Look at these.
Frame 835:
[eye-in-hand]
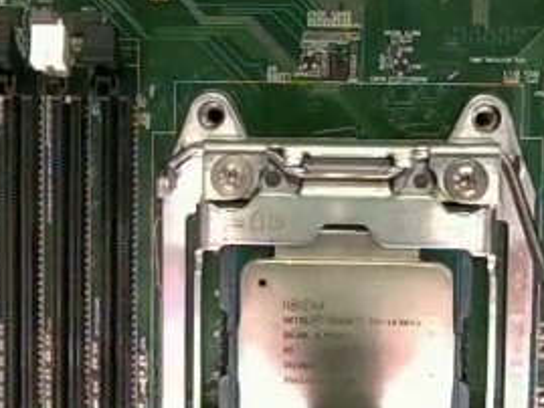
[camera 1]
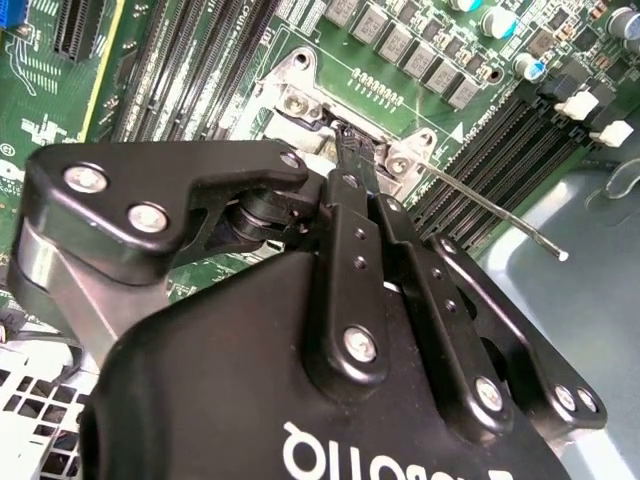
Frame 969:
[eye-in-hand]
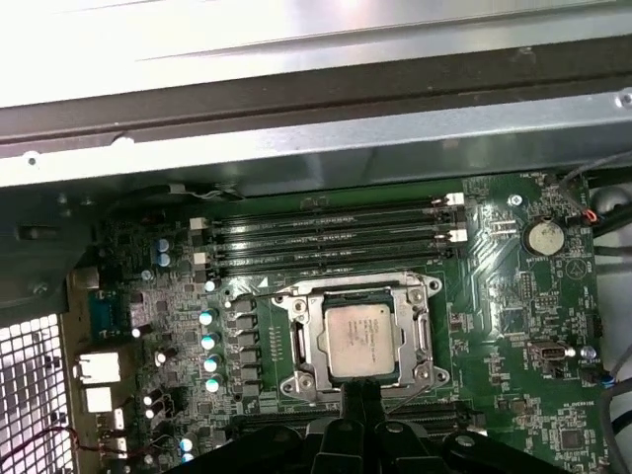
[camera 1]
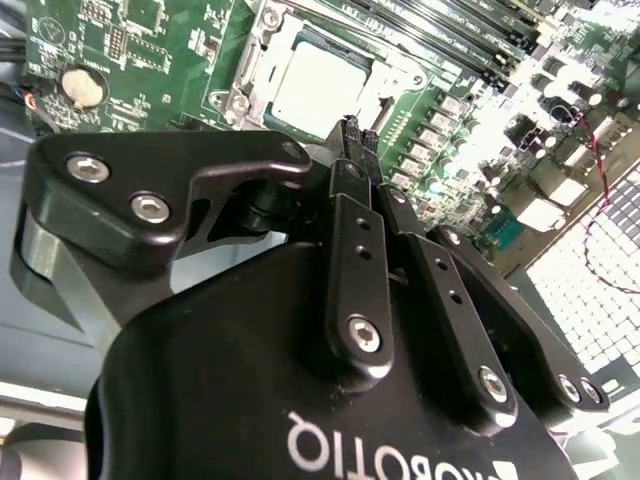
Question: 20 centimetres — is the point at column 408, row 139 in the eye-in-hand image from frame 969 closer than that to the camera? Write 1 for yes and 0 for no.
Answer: 1

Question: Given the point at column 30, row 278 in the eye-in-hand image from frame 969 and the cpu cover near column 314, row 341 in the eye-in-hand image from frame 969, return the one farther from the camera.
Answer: That's the cpu cover near column 314, row 341 in the eye-in-hand image from frame 969.

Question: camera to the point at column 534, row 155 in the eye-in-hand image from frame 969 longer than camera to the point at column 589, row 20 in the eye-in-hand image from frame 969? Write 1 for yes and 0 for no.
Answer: 0

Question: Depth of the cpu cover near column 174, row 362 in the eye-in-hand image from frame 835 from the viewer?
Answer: About 16.9 centimetres from the camera.

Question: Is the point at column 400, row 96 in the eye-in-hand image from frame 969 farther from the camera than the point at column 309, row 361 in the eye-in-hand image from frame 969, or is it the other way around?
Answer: the point at column 309, row 361 in the eye-in-hand image from frame 969

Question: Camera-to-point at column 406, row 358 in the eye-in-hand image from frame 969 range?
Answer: 22.9 centimetres from the camera.

